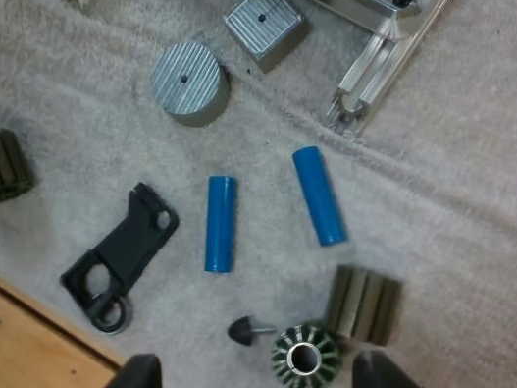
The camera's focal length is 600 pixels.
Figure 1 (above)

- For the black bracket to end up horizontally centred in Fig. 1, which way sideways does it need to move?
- right
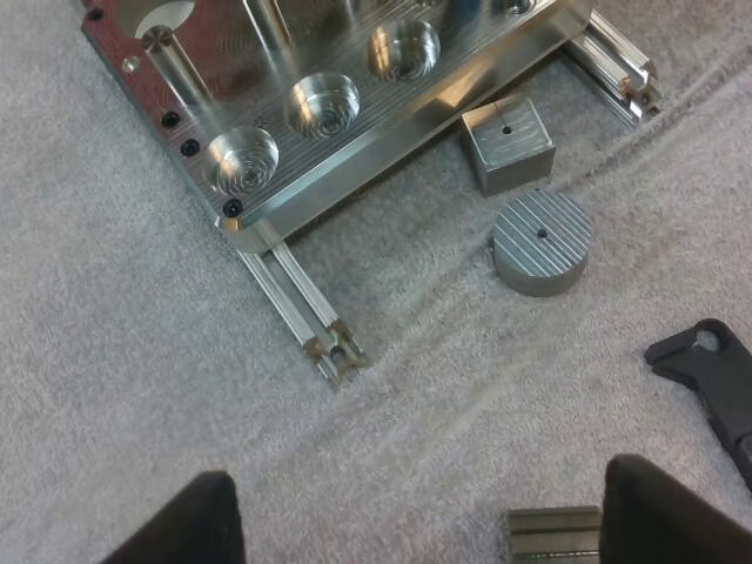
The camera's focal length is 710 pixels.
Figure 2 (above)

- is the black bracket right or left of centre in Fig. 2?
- right
